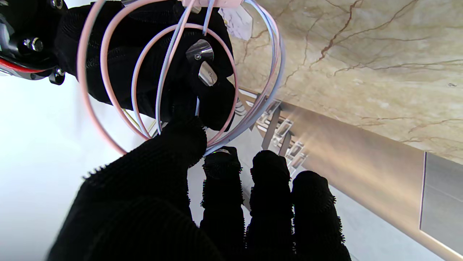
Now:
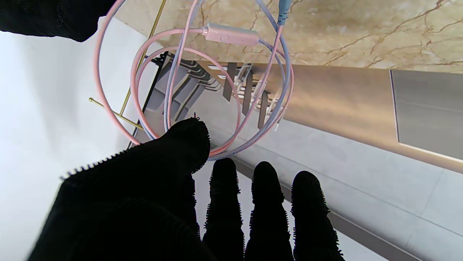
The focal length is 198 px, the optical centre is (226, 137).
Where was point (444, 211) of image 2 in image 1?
out of view
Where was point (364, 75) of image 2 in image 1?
[396, 147]
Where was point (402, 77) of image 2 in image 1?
[438, 162]
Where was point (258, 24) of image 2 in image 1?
[298, 75]
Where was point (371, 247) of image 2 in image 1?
out of view
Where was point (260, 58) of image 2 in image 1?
[291, 100]
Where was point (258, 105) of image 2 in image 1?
[279, 143]
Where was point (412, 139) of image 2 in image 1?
[435, 230]
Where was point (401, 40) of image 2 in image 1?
[445, 132]
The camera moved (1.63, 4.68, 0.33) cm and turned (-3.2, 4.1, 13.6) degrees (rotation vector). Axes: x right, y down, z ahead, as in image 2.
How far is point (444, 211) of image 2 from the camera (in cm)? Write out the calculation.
Same point in image 1: out of view, so can't triangulate
Estimated depth: about 29.3 cm
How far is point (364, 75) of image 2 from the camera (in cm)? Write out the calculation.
Same point in image 1: (396, 147)
Lens distortion: small
With the camera's turn undone = (396, 147) rotated by (3.2, -4.1, -13.6) degrees = (370, 99)
Disparity in y = 99 - 75 = 24 px
Pixels from centre = 99 - 137 = -38 px
Depth = (focal length * move down - pixels from centre * move ahead) / disparity = (198 * 4.68 - (-38) * 0.33) / 24 = (926.64 - (-12.54)) / 24 = 939.18 / 24 = 39.1 cm
